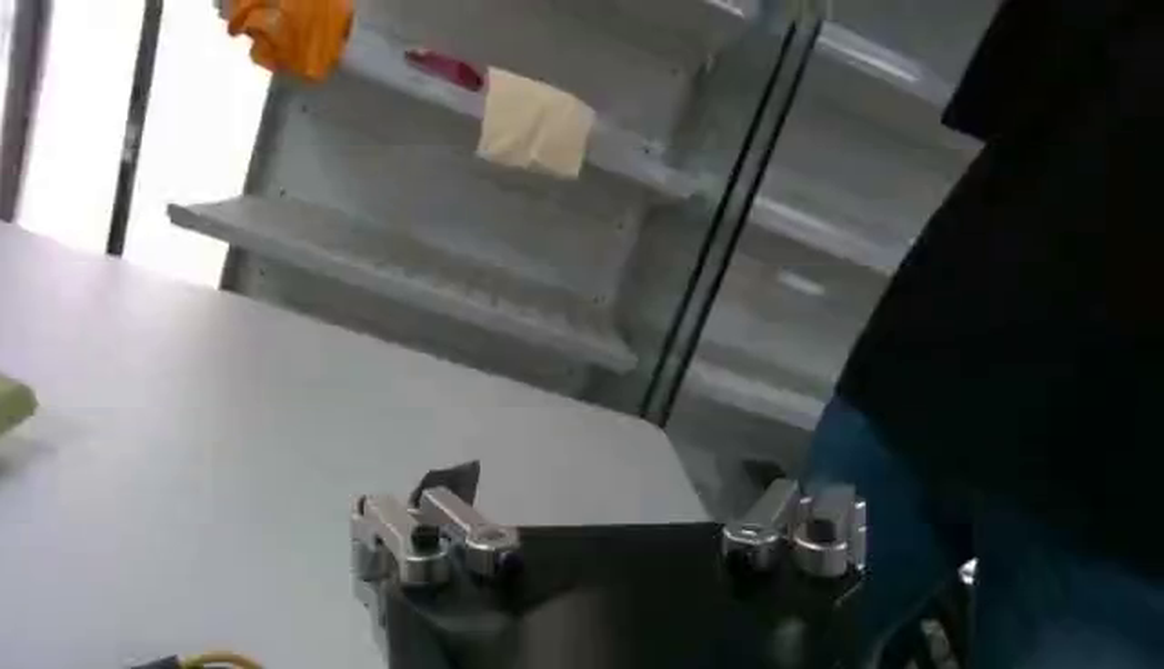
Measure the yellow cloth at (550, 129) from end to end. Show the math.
Physical span ≈ 18.9 cm
Opposite edges: (485, 112), (587, 140)
Span in the image = √((587 - 485)² + (140 - 112)²) = 106 px
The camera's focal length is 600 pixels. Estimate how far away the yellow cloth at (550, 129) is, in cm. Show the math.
Distance = focal length × physical span / span in the image = 600 × 18.9 / 106 = 107.0 cm
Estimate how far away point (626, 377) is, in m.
1.333
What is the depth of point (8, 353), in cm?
37.1
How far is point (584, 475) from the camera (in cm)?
50.2
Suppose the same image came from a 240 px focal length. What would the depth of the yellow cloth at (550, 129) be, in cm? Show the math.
Distance = focal length × physical span / span in the image = 240 × 18.9 / 106 = 42.8 cm
